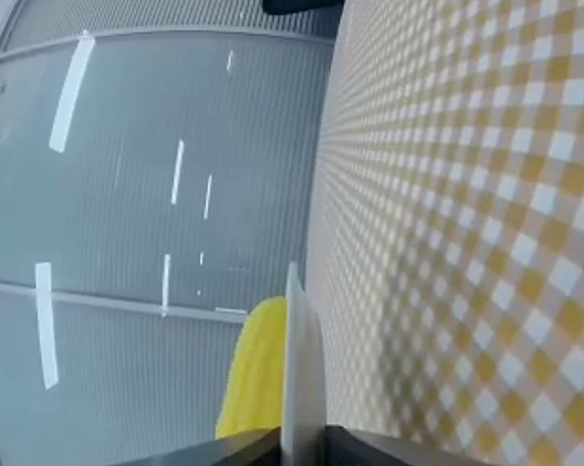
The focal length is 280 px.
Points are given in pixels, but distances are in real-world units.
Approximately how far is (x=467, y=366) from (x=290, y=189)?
94.3cm

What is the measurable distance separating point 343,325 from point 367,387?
0.12 metres

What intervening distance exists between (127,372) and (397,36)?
4.087 feet

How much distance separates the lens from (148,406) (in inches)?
36.95

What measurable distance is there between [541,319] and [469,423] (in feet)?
0.19

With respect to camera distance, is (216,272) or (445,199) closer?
(445,199)

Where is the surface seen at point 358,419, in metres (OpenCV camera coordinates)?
(0.061, 0.170, 0.222)

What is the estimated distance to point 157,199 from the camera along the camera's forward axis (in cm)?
99.4

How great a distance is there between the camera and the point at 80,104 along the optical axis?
100.1cm

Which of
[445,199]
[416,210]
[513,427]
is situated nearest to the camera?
[513,427]

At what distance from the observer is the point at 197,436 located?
940mm

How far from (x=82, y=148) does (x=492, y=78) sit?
4.217ft

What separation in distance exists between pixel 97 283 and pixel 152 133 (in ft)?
1.95

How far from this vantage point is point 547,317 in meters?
0.07

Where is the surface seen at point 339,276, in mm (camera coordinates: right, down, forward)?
(65, 59, 388)

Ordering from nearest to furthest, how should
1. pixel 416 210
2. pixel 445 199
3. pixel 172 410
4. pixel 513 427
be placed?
pixel 513 427 → pixel 445 199 → pixel 416 210 → pixel 172 410

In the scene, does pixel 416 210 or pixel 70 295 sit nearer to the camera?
pixel 416 210

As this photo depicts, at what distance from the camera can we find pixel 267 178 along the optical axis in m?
1.02

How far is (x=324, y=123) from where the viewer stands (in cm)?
81.9

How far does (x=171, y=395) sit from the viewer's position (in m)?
0.95

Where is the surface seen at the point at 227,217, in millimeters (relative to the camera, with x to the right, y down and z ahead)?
(-224, -56, 1003)

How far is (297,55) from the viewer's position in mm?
1051
